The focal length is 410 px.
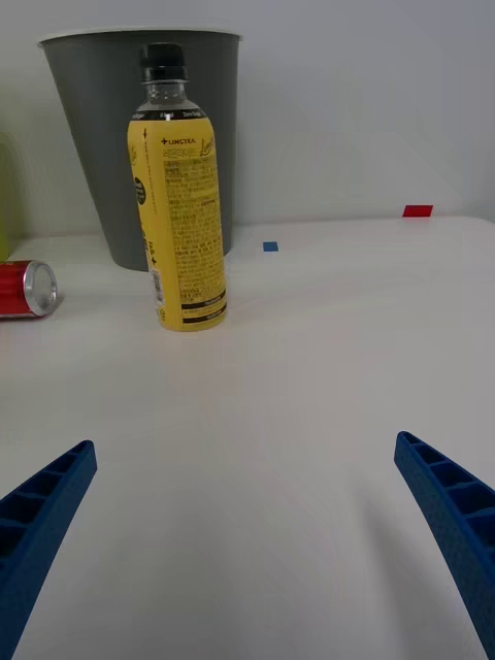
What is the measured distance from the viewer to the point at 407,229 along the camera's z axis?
0.575 m

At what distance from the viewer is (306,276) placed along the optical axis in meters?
0.443

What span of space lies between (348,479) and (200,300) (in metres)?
0.182

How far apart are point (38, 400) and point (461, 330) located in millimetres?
330

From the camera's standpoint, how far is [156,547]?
7.20 inches

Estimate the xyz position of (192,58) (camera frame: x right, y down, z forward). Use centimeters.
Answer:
(-4.8, -24.6, 36.1)

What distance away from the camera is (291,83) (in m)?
0.524

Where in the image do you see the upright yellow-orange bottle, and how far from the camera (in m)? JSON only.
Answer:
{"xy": [185, 200], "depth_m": 0.290}

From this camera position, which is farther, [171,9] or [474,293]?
[171,9]

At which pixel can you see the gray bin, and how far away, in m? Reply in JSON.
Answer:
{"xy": [97, 124], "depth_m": 0.388}

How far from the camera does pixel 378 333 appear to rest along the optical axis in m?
0.335

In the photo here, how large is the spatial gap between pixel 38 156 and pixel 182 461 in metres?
0.527

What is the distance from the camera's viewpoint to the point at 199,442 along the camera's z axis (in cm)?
23.7

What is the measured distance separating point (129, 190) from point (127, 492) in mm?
317

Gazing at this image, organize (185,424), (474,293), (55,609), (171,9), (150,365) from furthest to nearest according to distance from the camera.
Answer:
(171,9), (474,293), (150,365), (185,424), (55,609)

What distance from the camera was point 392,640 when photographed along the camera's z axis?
148 millimetres

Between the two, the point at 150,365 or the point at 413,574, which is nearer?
the point at 413,574

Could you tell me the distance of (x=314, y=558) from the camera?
0.576 ft

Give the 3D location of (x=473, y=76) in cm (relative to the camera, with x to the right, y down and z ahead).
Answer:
(30.0, -33.4, 52.7)
